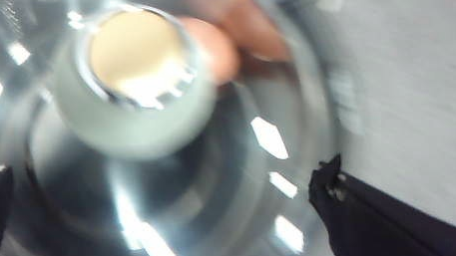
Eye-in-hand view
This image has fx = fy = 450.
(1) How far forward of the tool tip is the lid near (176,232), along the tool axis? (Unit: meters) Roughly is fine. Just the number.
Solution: 0.14
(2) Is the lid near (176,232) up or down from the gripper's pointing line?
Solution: down
